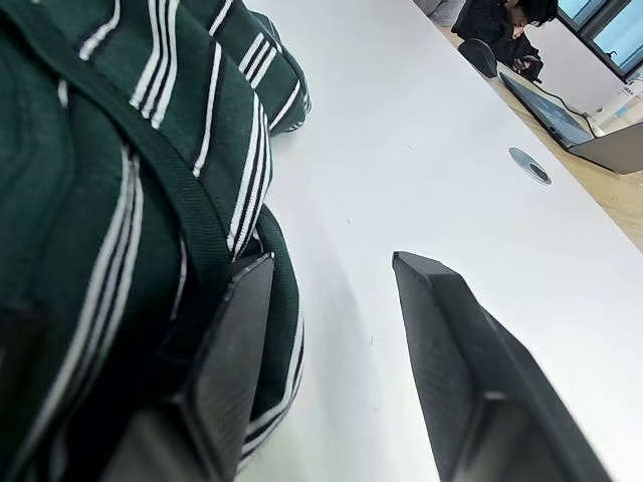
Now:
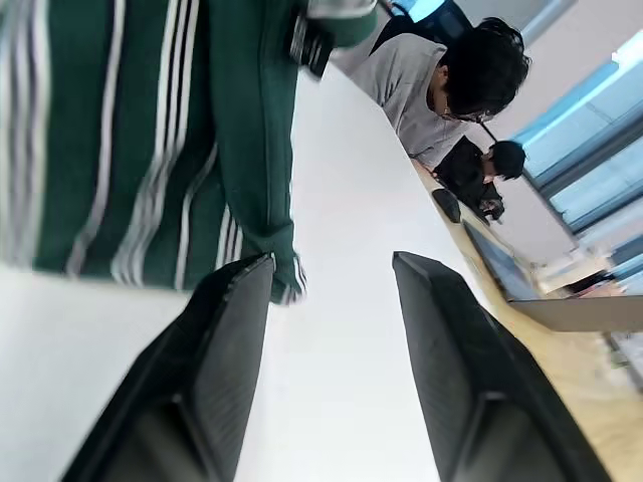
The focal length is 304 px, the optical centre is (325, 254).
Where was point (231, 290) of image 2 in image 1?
on the gripper
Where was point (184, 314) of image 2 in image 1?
on the gripper
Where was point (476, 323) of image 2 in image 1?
on the gripper
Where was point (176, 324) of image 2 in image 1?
on the gripper
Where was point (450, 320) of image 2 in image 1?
on the gripper
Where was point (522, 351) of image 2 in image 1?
on the gripper
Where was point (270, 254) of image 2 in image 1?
on the gripper
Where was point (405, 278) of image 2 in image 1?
on the gripper
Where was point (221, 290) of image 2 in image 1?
on the gripper
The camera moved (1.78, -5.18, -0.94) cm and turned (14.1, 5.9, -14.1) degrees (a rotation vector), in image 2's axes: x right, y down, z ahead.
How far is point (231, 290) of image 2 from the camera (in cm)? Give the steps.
Same point in image 1: it moves with the camera, so can't triangulate
Estimated depth ≈ 7.0 cm
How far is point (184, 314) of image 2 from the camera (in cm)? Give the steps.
Same point in image 1: it moves with the camera, so can't triangulate
Estimated depth ≈ 6.5 cm
